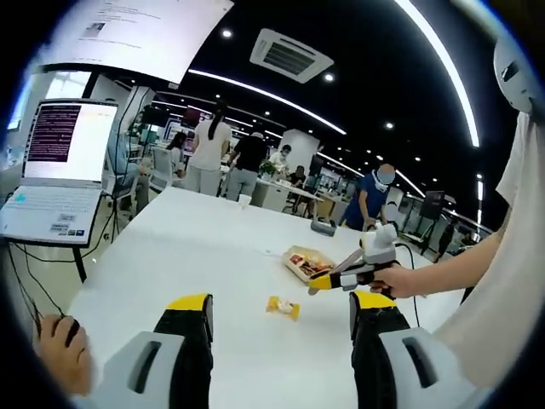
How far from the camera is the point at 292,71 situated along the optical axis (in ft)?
6.61

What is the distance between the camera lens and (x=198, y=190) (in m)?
1.91

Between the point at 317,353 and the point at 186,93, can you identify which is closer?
the point at 317,353

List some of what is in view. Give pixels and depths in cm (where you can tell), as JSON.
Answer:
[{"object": "candy", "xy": [283, 308], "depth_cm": 35.2}, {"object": "laptop", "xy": [54, 170]}, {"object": "tray", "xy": [293, 266], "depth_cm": 52.6}, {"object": "dark case", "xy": [324, 226], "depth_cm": 108.7}]

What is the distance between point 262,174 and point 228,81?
2.17 metres

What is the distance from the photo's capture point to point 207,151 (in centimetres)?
174.6

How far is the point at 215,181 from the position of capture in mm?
1953

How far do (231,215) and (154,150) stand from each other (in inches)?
66.20

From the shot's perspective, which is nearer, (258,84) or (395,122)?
(395,122)

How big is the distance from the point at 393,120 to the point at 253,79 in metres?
2.95

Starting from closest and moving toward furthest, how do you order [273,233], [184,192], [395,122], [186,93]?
[273,233], [184,192], [395,122], [186,93]

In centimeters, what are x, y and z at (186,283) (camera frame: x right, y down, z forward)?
(-19.8, 15.9, 33.4)

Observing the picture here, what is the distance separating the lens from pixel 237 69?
2652 mm

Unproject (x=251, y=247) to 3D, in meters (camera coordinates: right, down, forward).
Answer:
(-0.091, 0.129, 0.614)

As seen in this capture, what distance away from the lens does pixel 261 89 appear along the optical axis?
317.3 cm

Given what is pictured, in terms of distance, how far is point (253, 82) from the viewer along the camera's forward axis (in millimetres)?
3060

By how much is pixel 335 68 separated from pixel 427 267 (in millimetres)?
2817

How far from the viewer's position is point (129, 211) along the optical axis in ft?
5.31
